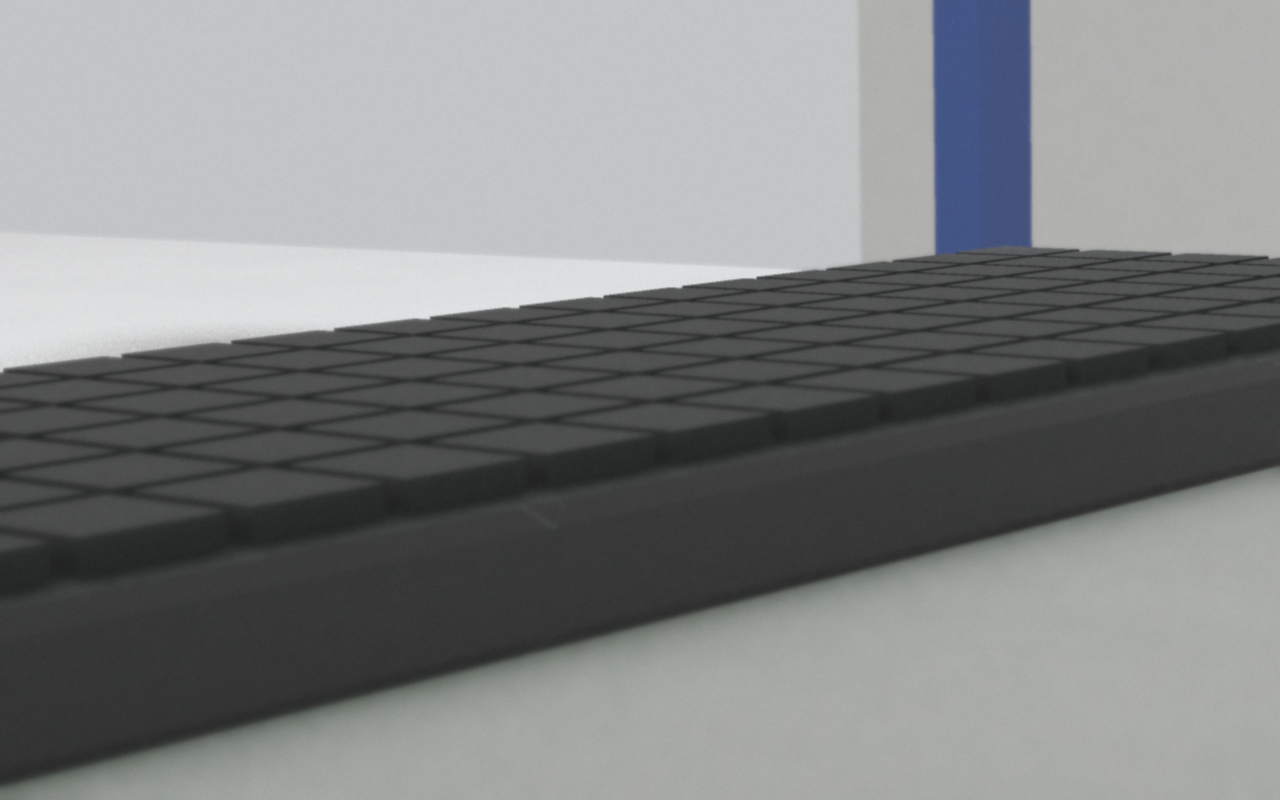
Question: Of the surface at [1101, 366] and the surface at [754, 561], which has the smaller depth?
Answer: the surface at [754, 561]

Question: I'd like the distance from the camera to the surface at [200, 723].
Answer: 24.3 cm

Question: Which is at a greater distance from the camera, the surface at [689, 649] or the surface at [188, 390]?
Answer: the surface at [188, 390]

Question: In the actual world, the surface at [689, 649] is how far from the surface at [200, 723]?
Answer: 5.3 cm

